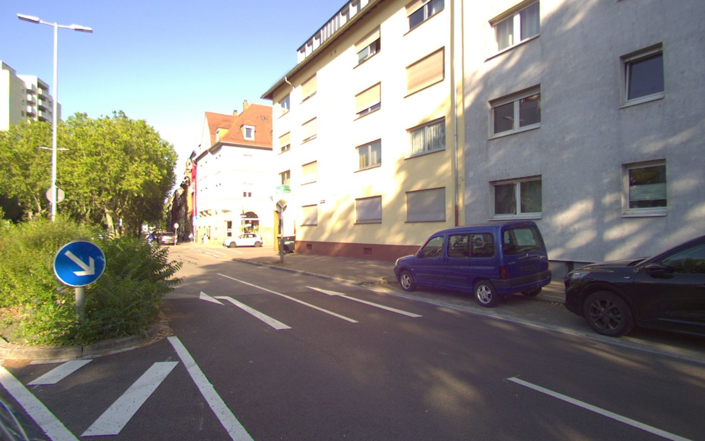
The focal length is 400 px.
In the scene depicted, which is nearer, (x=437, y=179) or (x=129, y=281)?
(x=129, y=281)

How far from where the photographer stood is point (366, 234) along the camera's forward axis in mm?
20663

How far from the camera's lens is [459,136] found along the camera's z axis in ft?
50.6

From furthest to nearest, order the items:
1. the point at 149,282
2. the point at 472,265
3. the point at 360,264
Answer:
the point at 360,264 > the point at 472,265 > the point at 149,282

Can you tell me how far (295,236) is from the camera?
28.1 meters

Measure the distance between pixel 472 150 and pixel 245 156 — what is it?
37.1 m

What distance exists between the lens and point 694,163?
9.47 m

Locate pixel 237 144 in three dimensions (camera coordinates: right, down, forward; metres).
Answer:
(-13.43, -8.68, 46.26)

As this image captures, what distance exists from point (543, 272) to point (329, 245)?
52.4 feet

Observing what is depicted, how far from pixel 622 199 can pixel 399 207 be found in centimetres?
912

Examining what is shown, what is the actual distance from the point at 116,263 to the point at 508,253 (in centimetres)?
759

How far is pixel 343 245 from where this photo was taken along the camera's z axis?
74.1ft

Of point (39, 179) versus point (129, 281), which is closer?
point (129, 281)

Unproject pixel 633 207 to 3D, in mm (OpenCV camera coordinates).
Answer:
(7253, -332, 10686)

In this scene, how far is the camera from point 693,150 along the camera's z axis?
31.0ft

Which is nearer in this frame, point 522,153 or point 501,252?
point 501,252

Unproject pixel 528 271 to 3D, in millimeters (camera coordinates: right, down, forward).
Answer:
(3708, 1039, 8646)

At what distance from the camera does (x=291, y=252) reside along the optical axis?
2880 cm

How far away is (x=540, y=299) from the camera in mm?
9219

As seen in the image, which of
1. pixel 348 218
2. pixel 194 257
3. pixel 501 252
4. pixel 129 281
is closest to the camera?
pixel 129 281

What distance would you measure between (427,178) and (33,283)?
45.2 feet

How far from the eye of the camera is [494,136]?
46.9 feet

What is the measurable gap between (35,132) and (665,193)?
5390 centimetres
